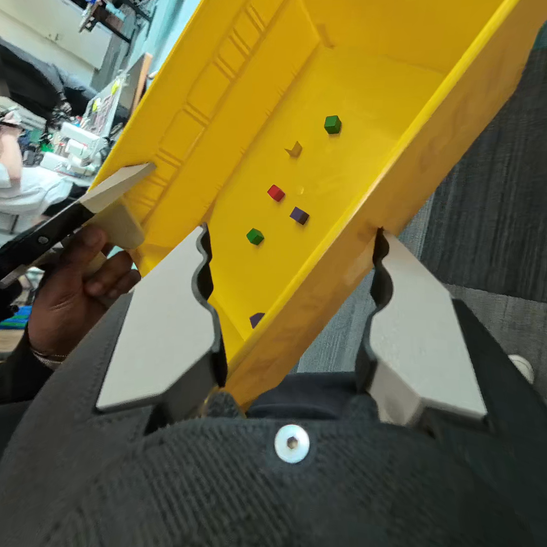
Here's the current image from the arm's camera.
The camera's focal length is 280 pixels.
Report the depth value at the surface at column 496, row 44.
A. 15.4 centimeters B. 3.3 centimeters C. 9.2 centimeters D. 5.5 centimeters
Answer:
C
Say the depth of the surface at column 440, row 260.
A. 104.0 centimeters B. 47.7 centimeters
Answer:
A
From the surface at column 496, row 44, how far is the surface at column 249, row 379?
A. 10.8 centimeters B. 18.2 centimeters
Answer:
B
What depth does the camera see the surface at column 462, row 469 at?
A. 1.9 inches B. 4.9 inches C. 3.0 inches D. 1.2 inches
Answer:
A
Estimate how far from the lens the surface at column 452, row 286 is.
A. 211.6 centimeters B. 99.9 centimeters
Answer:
B
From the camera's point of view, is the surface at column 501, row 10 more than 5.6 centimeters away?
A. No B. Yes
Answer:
B
